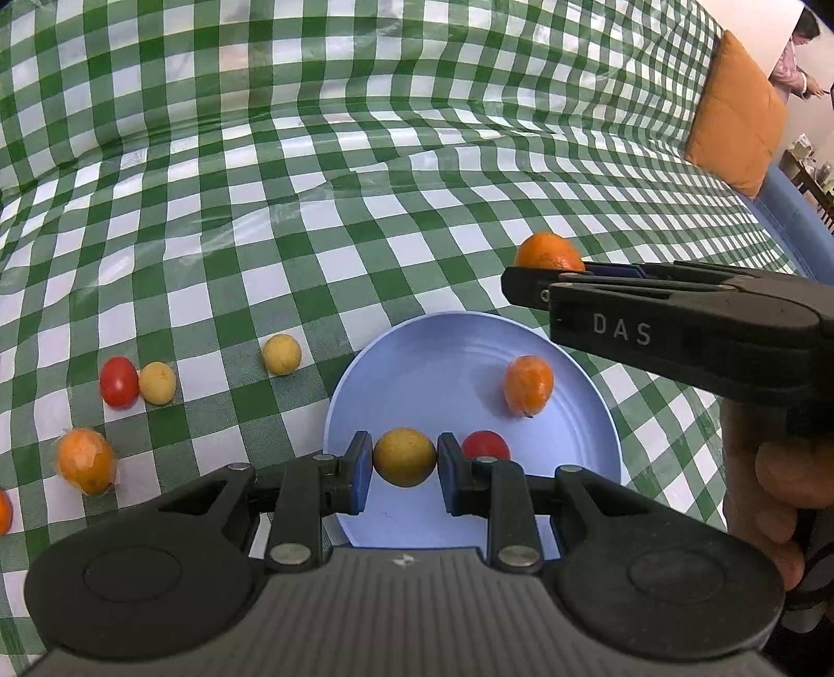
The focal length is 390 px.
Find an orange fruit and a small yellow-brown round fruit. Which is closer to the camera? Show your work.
Orange fruit: pixel (528, 379), depth ≈ 24.6 cm
Small yellow-brown round fruit: pixel (404, 452), depth ≈ 13.5 cm
Depths: 13.5 < 24.6
Closer: small yellow-brown round fruit
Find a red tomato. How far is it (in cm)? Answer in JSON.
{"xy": [117, 379], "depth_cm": 19.3}
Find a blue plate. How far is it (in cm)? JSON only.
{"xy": [432, 374], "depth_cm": 26.5}
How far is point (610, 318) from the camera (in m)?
0.098
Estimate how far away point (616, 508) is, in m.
0.074
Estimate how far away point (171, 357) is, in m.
0.234
